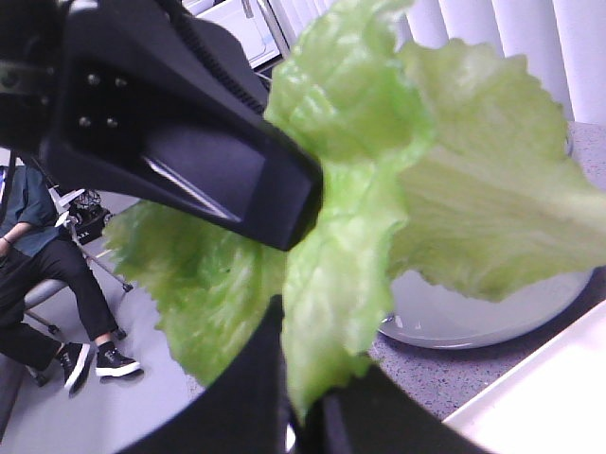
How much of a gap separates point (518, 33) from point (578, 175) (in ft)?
2.31

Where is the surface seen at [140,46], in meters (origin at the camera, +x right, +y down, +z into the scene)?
(-0.038, -0.038, 0.109)

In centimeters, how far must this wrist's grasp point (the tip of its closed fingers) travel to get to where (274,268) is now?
1.9

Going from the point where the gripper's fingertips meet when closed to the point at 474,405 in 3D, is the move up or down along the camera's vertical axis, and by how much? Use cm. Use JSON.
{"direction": "down", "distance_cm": 11.9}

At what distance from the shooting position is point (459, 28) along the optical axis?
81.2cm

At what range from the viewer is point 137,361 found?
6.954 feet

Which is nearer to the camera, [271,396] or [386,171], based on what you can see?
[271,396]

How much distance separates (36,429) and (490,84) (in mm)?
2597

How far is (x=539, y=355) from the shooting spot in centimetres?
37.0

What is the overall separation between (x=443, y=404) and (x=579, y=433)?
0.336ft

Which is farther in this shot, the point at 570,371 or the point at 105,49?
the point at 570,371

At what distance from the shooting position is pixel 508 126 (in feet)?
0.38

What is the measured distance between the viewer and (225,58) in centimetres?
13.8

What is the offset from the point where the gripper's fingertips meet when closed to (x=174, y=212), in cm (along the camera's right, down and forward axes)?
(-4.1, -3.0, 2.9)

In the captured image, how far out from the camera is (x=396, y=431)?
0.06 meters

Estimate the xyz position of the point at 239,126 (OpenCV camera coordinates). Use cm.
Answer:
(-1.5, -2.0, 10.9)

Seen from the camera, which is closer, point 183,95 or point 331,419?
point 331,419

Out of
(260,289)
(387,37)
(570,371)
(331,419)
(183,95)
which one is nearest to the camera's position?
(331,419)

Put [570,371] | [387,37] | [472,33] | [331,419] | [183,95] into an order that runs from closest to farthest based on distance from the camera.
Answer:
[331,419], [387,37], [183,95], [570,371], [472,33]

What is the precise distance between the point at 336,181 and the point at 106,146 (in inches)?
2.57

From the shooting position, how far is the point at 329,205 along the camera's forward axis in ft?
0.33

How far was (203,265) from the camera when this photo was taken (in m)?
0.15

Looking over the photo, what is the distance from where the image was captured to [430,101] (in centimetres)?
10.8

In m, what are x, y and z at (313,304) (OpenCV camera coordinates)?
(0.002, 0.017, 0.085)

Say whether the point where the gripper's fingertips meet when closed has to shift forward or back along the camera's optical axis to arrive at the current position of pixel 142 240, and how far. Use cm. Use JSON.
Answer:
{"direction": "forward", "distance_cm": 2.7}

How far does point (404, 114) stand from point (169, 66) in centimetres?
5.6

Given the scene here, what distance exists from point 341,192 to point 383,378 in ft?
0.13
